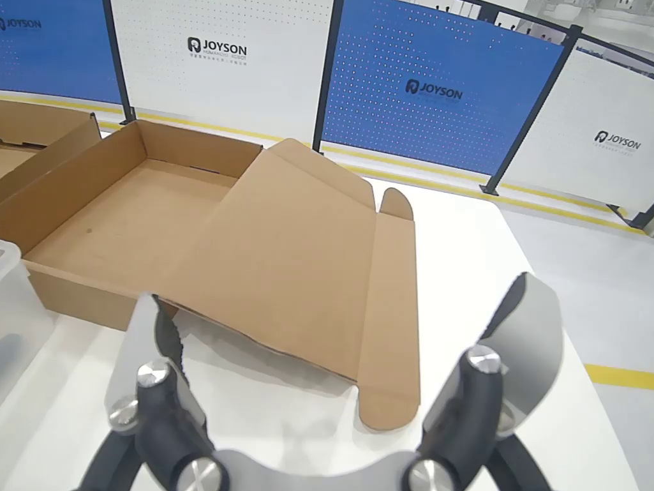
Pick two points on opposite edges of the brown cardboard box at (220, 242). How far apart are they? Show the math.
True size ≈ 48.4 cm
Opposite edges: (42, 176), (416, 315)
Size in the image = √((416 − 42)² + (315 − 176)²) = 399 px
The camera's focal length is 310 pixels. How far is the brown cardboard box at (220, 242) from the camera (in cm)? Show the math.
Depth = focal length × true size ÷ size in the image = 310 × 48.4 ÷ 399 = 37.6 cm
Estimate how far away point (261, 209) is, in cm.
37.7
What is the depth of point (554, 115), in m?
2.061
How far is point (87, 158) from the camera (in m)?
0.399
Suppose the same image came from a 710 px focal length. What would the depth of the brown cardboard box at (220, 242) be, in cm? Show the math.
Depth = focal length × true size ÷ size in the image = 710 × 48.4 ÷ 399 = 86.1 cm
